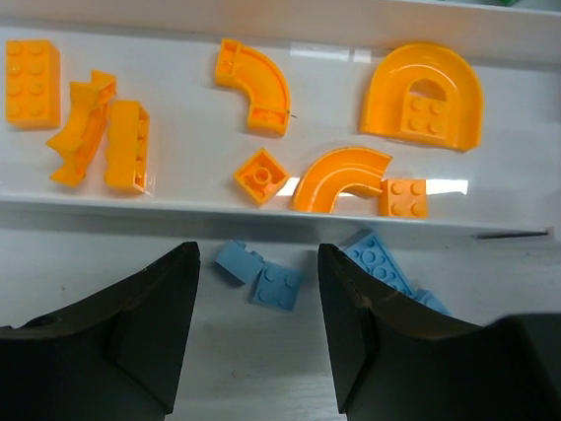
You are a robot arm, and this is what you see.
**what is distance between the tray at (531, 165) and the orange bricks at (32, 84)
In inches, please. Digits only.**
8.1

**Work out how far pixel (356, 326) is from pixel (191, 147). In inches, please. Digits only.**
4.0

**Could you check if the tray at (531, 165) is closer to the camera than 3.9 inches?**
No.

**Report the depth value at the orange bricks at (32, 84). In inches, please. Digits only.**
5.6

